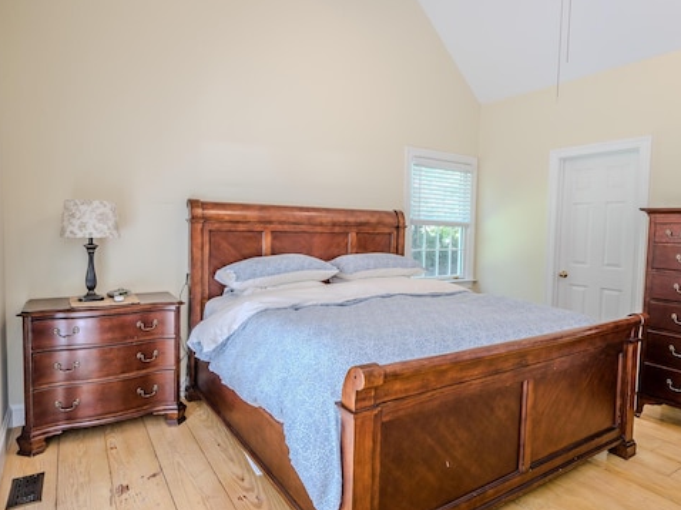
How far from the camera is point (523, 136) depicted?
440 cm

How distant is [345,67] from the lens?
3714 mm

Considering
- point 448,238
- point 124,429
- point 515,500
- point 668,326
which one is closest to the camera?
point 515,500

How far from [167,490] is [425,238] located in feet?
10.8

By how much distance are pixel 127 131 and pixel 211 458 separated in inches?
82.6

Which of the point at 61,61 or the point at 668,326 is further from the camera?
the point at 668,326

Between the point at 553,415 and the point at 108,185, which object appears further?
the point at 108,185

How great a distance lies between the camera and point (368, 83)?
153 inches

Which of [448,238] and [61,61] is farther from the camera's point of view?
[448,238]

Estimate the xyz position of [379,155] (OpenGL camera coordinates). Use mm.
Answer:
(345, 924, -4010)

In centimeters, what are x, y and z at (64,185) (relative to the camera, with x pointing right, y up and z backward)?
(-174, 44, -253)

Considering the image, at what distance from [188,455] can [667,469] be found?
256 cm

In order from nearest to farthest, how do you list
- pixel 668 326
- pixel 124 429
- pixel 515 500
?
pixel 515 500 < pixel 124 429 < pixel 668 326

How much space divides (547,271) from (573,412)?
7.28 feet

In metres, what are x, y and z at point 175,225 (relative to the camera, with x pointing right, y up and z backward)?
(-1.18, 0.21, -2.93)

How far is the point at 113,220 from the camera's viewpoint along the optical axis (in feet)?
7.82

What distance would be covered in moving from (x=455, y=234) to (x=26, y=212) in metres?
3.91

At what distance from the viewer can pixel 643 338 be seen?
3122 millimetres

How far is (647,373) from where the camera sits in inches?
123

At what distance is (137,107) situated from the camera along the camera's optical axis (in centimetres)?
274

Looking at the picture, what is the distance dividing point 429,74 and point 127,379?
3819 millimetres

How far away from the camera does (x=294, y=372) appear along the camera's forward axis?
68.0 inches

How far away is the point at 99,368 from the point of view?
2.33 metres
